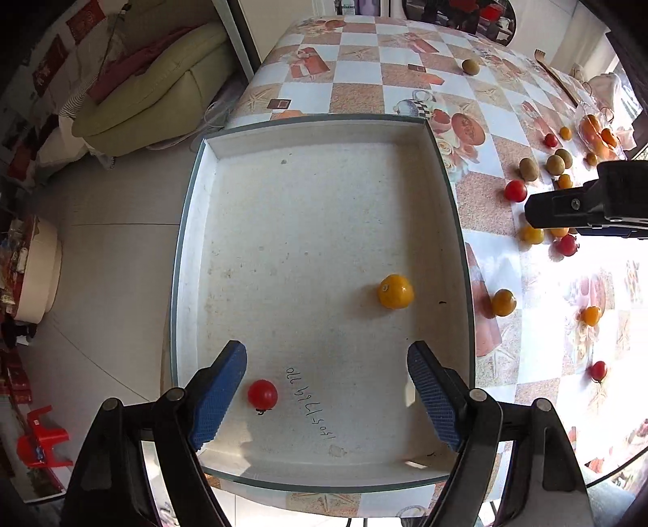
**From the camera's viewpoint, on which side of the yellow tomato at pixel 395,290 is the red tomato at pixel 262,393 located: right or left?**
Left

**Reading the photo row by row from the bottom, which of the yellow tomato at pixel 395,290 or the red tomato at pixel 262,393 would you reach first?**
The red tomato

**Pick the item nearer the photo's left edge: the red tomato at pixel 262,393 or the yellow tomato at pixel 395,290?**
The red tomato

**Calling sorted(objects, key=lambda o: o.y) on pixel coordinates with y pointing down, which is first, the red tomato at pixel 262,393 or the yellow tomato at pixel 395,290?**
The yellow tomato

